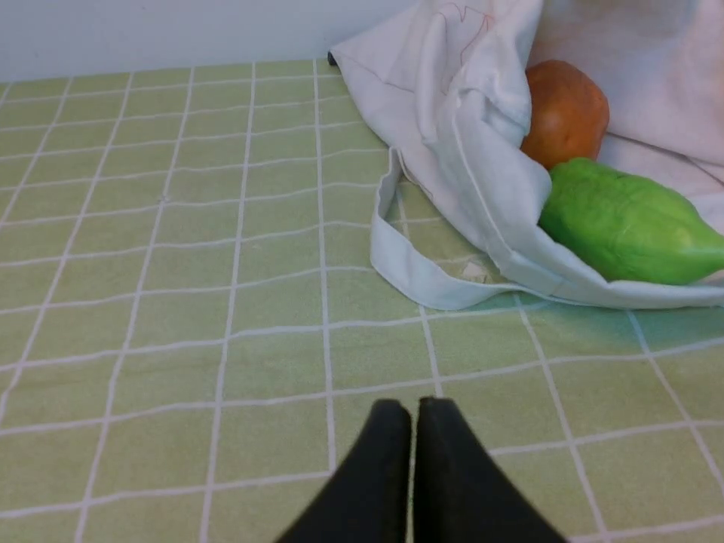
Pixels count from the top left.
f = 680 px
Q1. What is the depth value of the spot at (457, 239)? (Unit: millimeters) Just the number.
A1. 351

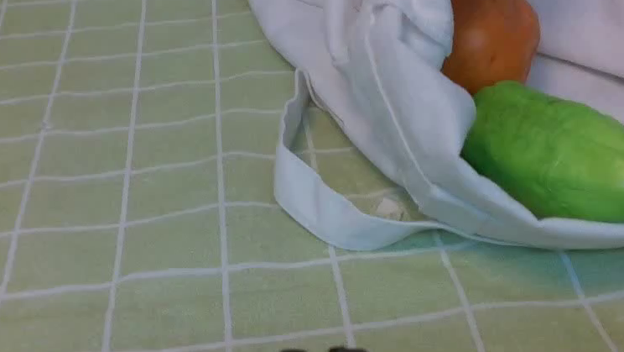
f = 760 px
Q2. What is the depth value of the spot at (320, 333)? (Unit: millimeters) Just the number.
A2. 284

